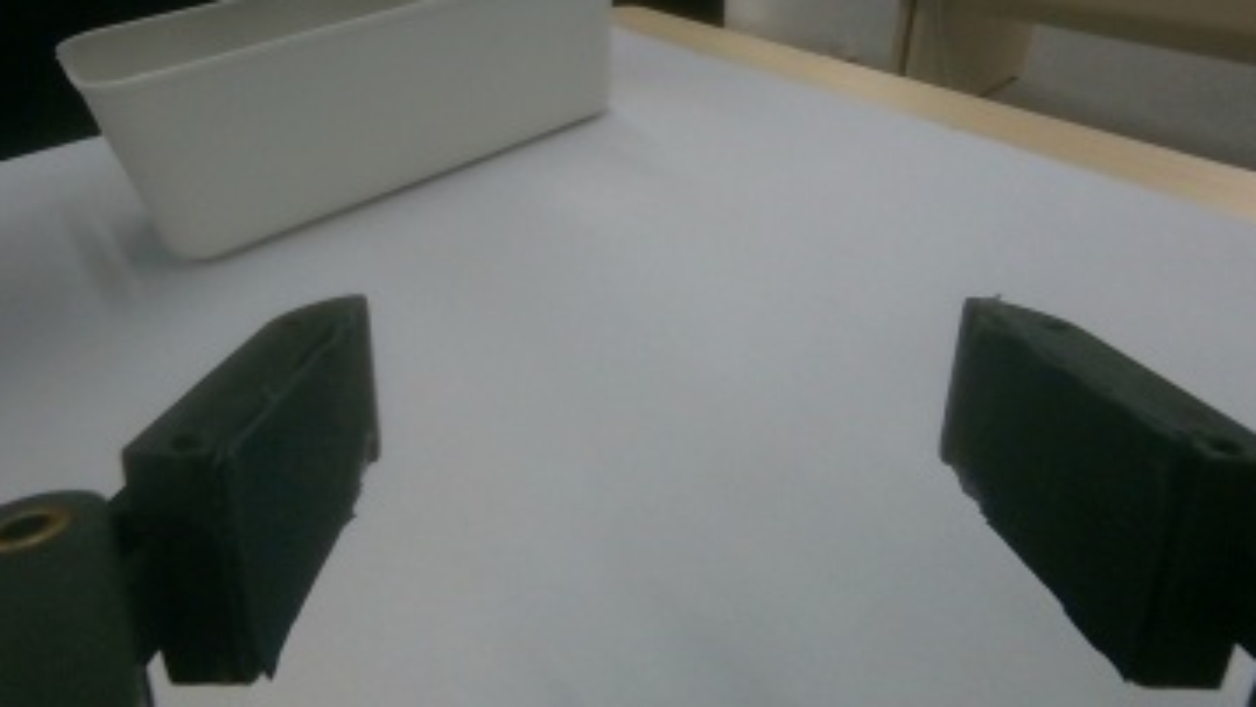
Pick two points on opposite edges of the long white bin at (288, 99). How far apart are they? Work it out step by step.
Real size ≈ 25.4 cm
Edges: (117, 151), (605, 40)
Apparent size = √((605 - 117)² + (151 - 40)²) = 500 px
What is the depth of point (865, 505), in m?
0.230
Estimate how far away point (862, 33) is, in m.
2.423
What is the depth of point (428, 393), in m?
0.284
